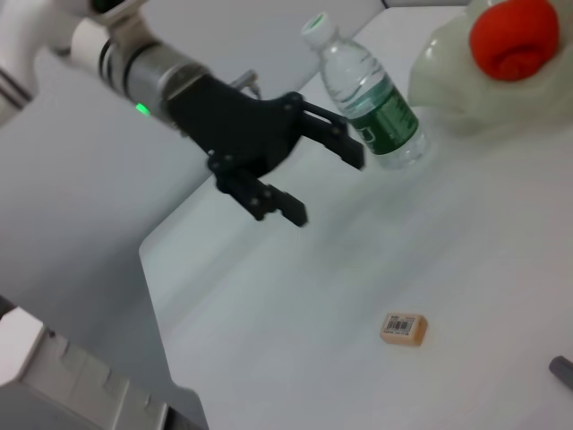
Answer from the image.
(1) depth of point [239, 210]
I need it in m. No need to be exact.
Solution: about 0.78 metres
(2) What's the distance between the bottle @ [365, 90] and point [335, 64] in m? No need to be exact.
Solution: about 0.04 metres
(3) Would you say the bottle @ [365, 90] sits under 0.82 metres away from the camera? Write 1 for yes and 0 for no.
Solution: 1
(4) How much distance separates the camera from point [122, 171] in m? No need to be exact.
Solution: about 0.90 metres
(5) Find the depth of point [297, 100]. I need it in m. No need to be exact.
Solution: about 0.44 metres
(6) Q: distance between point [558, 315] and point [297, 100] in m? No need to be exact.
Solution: about 0.25 metres
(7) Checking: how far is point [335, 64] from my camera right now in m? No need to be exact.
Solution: about 0.53 metres
